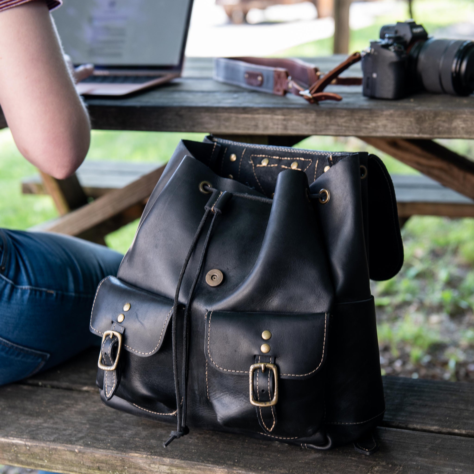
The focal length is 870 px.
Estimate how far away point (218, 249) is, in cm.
96.1
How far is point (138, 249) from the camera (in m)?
0.99
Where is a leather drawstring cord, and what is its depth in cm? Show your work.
Location: (185, 319)
Edge pixels: (169, 444), (216, 190)
Span in the image = sqrt((216 - 169)^2 + (444 - 190)^2) = 258 px
True span: about 28.3 cm
Depth = focal length * true span / span in the image = 870 * 28.3 / 258 = 95.4 cm
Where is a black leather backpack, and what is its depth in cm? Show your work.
Location: (253, 295)
Edge pixels: (166, 444), (339, 153)
Span in the image = sqrt((339 - 166)^2 + (444 - 153)^2) = 339 px
True span: about 36.8 cm
Depth = focal length * true span / span in the image = 870 * 36.8 / 339 = 94.4 cm
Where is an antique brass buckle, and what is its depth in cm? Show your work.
Location: (251, 384)
Edge pixels: (262, 362), (264, 406)
Span in the image = sqrt((264 - 262)^2 + (406 - 362)^2) = 44 px
True span: about 4.5 cm
Depth = focal length * true span / span in the image = 870 * 4.5 / 44 = 89.0 cm
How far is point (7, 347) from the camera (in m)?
1.06
